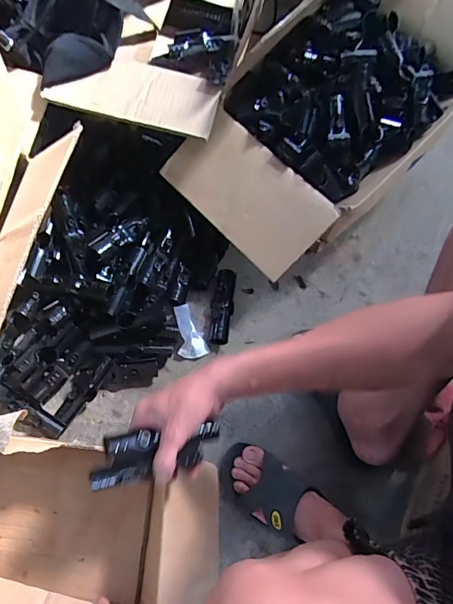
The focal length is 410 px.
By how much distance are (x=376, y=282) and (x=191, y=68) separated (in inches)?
19.09

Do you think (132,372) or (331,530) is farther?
(132,372)

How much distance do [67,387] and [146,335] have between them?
0.526 feet

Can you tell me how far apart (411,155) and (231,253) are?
31.6cm

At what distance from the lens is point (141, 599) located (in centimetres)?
49.2

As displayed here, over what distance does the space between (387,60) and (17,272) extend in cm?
63.8

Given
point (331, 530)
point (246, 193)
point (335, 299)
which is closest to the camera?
point (331, 530)

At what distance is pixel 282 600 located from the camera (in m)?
0.21

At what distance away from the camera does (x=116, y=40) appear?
2.479 feet

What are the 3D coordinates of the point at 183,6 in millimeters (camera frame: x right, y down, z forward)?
(-90, -499, 852)

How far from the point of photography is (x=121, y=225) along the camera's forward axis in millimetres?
709

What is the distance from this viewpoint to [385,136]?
744mm

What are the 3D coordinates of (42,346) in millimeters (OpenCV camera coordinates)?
(-302, 76, 629)

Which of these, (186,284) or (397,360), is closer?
(397,360)

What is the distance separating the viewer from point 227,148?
0.71 meters

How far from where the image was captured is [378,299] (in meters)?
0.80

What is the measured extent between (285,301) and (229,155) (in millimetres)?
256

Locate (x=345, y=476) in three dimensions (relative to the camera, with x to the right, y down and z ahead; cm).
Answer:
(19.5, 29.4, 66.6)

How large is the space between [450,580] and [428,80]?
72.6cm

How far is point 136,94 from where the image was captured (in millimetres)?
695

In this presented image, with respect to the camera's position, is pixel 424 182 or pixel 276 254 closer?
pixel 276 254

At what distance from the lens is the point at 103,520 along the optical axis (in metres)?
0.55

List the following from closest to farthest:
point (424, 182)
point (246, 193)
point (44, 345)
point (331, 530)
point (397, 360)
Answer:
point (397, 360) → point (331, 530) → point (44, 345) → point (246, 193) → point (424, 182)
